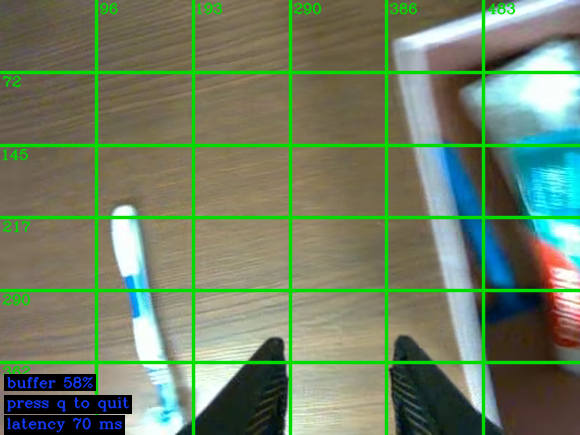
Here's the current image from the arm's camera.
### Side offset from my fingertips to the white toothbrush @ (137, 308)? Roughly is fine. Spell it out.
fifteen centimetres left

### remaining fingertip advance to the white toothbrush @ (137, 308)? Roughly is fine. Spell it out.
sixteen centimetres

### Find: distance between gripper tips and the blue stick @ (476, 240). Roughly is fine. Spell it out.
seventeen centimetres

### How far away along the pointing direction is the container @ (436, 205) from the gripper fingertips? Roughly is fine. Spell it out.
fifteen centimetres

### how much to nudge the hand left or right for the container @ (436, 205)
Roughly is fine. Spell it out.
six centimetres right

